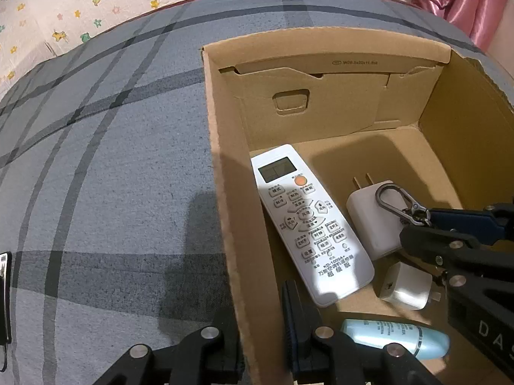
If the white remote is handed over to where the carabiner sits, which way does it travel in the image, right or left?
right
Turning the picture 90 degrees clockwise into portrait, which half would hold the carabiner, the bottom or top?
bottom
